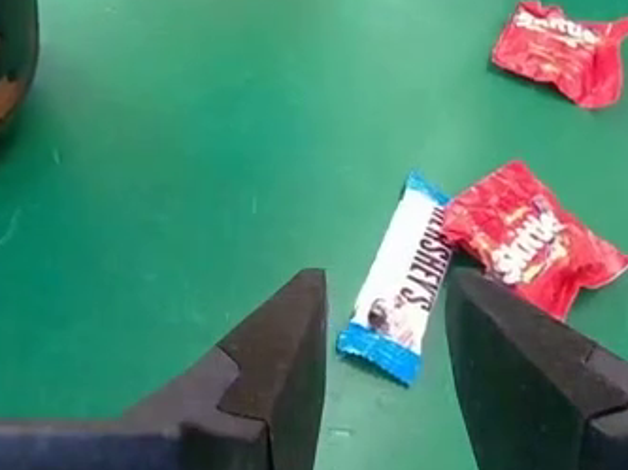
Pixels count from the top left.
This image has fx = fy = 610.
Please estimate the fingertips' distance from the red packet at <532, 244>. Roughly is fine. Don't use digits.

seventeen centimetres

